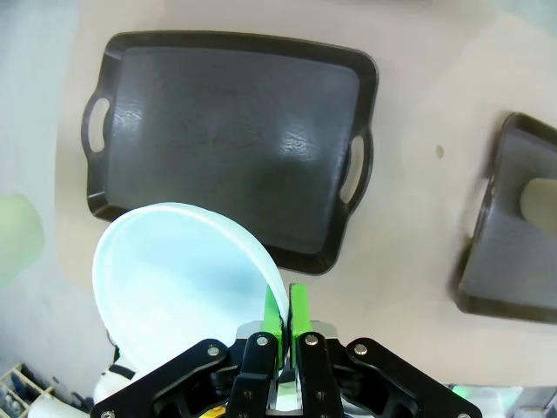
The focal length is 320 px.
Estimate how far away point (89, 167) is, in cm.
45.0
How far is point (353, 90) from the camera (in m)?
0.368
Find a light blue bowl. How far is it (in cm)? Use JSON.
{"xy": [183, 276], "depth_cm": 15.9}
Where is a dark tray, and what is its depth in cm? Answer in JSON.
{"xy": [237, 125], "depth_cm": 40.3}
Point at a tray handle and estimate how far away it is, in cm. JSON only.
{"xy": [351, 205], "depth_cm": 37.9}
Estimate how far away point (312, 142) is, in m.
0.392
